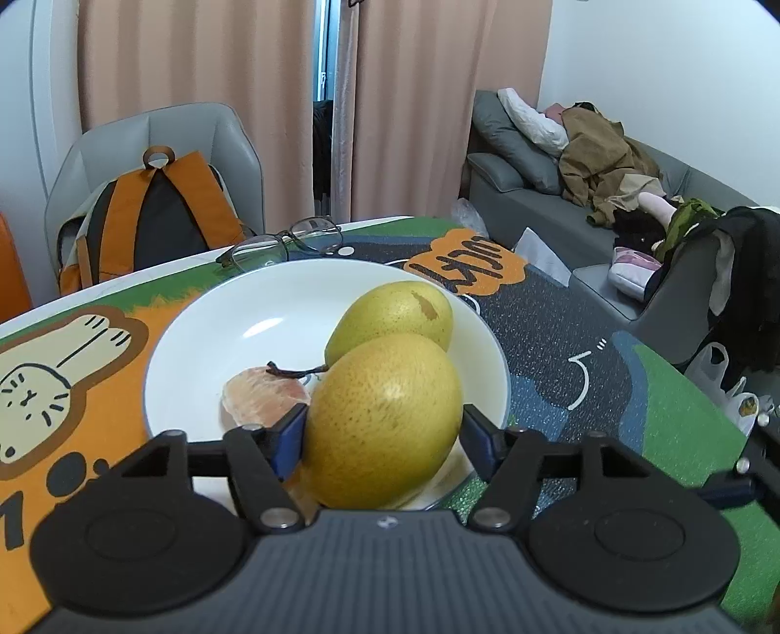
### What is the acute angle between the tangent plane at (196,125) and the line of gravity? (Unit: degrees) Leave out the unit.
36

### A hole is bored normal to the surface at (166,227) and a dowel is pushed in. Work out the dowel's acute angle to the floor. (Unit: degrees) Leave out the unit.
53

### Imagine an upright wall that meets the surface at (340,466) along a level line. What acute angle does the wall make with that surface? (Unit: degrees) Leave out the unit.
34

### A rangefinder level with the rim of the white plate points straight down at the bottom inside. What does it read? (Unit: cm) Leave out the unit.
3

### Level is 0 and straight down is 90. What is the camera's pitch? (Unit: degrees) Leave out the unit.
37

